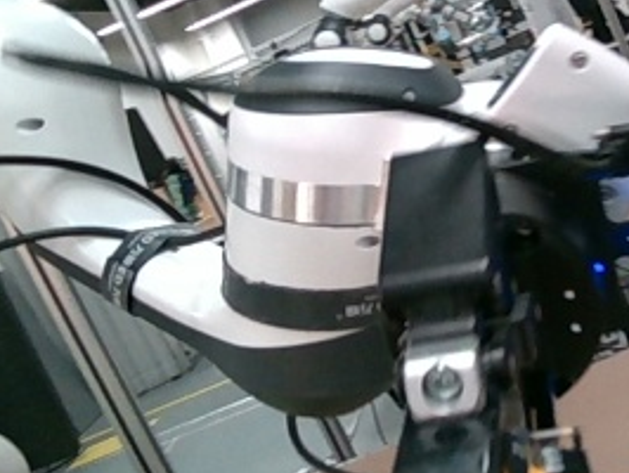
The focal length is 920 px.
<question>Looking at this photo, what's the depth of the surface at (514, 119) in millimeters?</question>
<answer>Around 346 mm.</answer>
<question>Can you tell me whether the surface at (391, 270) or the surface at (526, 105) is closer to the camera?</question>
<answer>The surface at (391, 270).</answer>
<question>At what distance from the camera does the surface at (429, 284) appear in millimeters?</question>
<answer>Around 288 mm.</answer>
